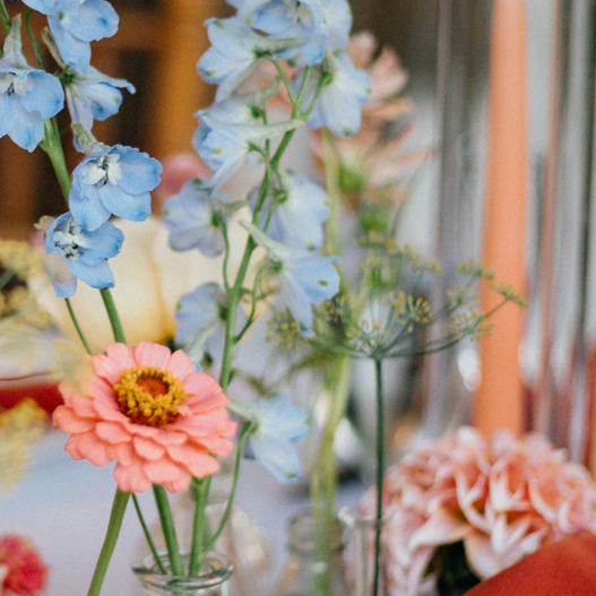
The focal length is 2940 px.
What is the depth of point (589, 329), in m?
1.102
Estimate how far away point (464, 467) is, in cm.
101.3
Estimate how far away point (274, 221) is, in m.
0.895
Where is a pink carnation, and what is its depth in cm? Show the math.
Location: (480, 508)
Endpoints: (386, 543), (582, 469)
Size in the image = sqrt((582 - 386)^2 + (543 - 469)^2) = 210 px
Actual size: about 7.2 cm
Depth = focal length * actual size / size in the image = 2940 * 7.2 / 210 = 100.8 cm
